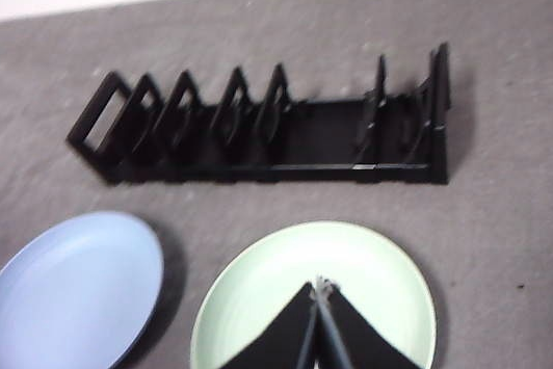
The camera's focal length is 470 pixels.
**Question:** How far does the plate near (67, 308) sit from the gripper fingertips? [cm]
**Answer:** 42.8 centimetres

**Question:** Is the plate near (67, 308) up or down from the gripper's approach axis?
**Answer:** down

